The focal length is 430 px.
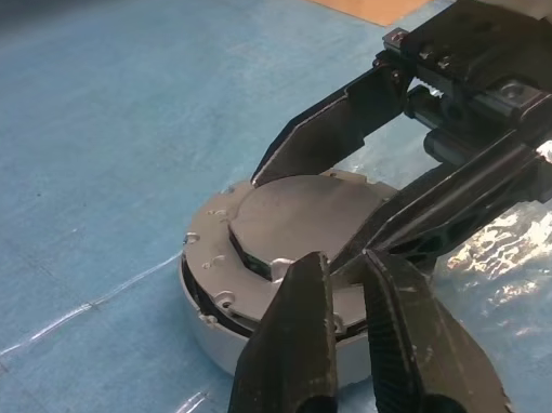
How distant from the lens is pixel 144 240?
20.1cm

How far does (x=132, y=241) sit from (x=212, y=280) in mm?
76

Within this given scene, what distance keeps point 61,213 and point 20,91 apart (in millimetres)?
124

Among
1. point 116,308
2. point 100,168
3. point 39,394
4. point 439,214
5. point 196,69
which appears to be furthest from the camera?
point 196,69

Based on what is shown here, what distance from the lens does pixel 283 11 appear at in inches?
15.86

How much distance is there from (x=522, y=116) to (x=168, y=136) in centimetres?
19.5

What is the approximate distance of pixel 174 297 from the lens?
0.179 meters

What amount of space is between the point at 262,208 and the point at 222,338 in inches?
1.90

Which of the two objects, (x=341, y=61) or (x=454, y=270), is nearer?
(x=454, y=270)

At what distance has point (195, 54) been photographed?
33.1 cm

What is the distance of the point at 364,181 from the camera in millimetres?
172

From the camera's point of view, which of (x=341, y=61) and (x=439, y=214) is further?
(x=341, y=61)

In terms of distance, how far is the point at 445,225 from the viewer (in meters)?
0.115

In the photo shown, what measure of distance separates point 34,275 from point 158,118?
4.93 inches

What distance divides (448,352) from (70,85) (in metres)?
0.299

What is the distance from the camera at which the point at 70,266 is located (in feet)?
0.616

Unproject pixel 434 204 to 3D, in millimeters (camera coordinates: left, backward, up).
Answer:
(-43, -114, 0)

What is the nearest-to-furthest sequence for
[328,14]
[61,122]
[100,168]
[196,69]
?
1. [100,168]
2. [61,122]
3. [196,69]
4. [328,14]

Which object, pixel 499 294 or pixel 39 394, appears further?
pixel 499 294

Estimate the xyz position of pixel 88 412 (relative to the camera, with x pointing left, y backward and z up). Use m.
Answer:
(0.064, -0.144, -0.071)

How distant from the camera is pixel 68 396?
14.8cm

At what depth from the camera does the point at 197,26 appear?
0.369 meters

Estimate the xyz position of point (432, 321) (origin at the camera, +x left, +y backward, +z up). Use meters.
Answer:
(-0.026, -0.069, -0.019)
